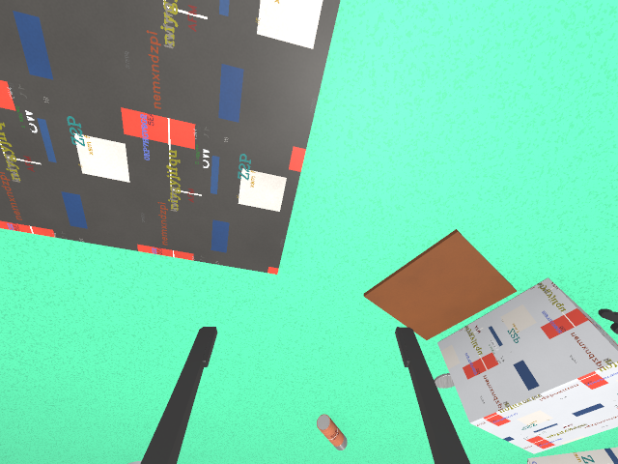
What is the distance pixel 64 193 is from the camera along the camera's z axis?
5.61 inches

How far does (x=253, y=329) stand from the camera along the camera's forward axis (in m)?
0.22

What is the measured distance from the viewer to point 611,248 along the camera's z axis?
0.17 meters

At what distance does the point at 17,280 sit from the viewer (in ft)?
0.62

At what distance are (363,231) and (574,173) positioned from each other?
10.6 centimetres

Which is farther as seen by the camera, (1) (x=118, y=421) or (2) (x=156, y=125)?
(1) (x=118, y=421)

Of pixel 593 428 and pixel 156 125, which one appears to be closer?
pixel 156 125

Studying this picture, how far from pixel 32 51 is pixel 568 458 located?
0.56 metres

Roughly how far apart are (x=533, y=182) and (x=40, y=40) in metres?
0.22

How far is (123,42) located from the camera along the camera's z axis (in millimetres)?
108

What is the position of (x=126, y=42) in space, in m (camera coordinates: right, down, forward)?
(-0.066, -0.068, 0.108)

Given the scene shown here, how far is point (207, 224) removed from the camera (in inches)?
6.01

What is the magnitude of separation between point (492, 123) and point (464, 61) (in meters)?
0.03

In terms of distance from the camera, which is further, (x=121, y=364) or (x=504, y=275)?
(x=121, y=364)

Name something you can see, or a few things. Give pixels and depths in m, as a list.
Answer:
- coin (444, 381): 0.253 m
- tile (440, 287): 0.189 m
- box (536, 370): 0.166 m
- book (159, 122): 0.124 m
- battery (331, 432): 0.283 m

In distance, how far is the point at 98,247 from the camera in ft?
0.57

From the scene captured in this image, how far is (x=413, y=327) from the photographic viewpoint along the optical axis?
0.693ft

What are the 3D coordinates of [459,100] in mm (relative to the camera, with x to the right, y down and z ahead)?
(64, -57, 128)
